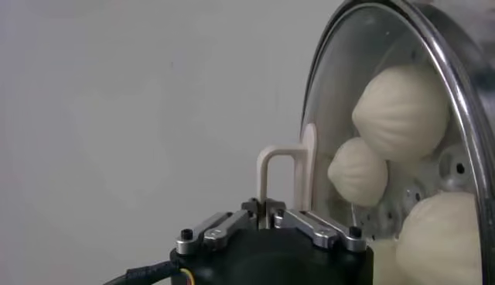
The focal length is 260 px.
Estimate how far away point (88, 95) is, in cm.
53.8
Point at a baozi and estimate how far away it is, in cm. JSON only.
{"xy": [358, 172], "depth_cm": 26.2}
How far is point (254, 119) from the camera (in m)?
0.541
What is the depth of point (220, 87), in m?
0.530
